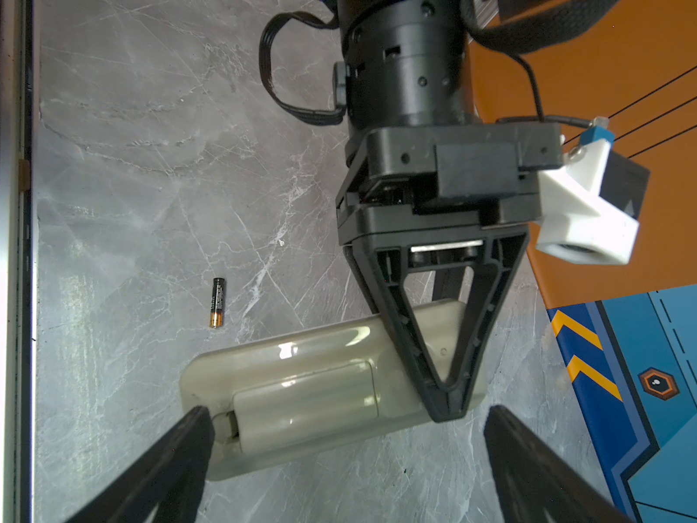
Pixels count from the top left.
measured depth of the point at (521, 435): 8 centimetres.
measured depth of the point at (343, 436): 12 centimetres.
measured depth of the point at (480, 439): 40 centimetres.
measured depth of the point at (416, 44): 10 centimetres.
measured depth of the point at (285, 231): 34 centimetres.
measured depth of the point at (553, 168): 9 centimetres.
